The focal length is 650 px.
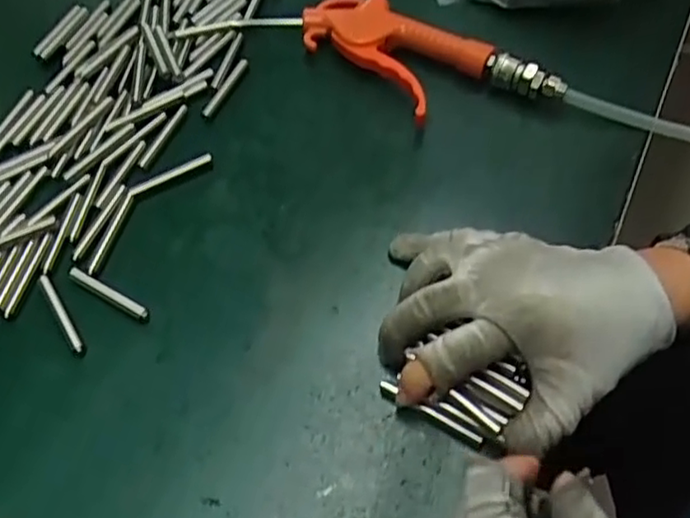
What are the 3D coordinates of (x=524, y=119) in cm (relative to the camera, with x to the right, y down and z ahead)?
(12.2, -9.5, 44.9)

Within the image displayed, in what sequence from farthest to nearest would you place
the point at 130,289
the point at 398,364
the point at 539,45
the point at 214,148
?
the point at 539,45 > the point at 214,148 > the point at 130,289 > the point at 398,364

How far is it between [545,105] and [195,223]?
24.7 centimetres

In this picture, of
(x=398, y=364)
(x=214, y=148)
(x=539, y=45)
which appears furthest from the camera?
(x=539, y=45)

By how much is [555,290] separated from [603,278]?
0.027 metres

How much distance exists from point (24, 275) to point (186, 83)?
0.559 ft

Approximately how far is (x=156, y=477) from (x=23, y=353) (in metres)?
0.109

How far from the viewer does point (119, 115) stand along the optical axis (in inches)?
17.75

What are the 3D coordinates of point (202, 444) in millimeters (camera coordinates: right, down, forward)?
(-74, 96, 333)

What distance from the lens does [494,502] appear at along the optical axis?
237 mm

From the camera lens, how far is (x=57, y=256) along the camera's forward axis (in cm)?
39.6

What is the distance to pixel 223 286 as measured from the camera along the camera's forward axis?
1.248 ft

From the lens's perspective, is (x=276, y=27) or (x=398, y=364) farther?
(x=276, y=27)

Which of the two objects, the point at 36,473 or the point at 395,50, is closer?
the point at 36,473

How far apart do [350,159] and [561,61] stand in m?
0.269

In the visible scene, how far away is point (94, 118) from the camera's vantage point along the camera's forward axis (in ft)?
1.486

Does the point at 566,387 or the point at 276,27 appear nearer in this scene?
the point at 566,387

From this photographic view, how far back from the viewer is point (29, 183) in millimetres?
428

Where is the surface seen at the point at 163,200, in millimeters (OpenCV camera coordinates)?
(-119, -38, 426)

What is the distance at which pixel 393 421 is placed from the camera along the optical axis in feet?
1.099

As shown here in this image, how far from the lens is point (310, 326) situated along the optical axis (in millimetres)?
363

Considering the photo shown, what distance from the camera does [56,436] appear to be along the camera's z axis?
13.20 inches

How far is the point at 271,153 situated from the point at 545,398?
245 mm
